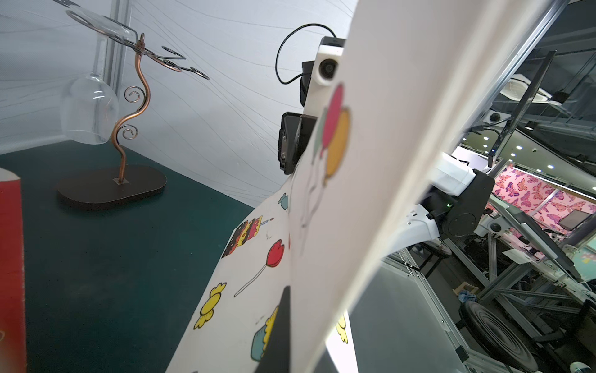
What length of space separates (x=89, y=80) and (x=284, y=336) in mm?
454

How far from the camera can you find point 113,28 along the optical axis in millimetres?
311

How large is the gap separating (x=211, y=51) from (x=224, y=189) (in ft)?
1.351

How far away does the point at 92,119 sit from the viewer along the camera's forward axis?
34.1 cm

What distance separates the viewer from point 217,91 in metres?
0.646

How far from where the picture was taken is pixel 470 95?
4.7 cm

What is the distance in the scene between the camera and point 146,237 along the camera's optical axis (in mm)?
445

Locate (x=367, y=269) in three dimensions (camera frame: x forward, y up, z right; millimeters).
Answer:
(61, -25, 21)

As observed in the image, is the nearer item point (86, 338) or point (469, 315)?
point (86, 338)

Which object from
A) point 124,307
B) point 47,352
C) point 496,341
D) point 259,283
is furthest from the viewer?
point 496,341

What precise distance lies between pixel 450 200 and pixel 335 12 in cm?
52.6

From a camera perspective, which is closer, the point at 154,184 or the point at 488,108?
the point at 154,184

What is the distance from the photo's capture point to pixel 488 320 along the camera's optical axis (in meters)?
1.097

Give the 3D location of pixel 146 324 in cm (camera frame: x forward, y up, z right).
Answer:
(32.7, -21.1, -23.2)

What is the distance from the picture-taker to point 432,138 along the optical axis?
0.167 feet

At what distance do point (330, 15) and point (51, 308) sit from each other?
78.3cm

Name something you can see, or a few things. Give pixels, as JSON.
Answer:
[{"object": "copper glass stand", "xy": [111, 189]}]

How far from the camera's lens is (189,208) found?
575 mm
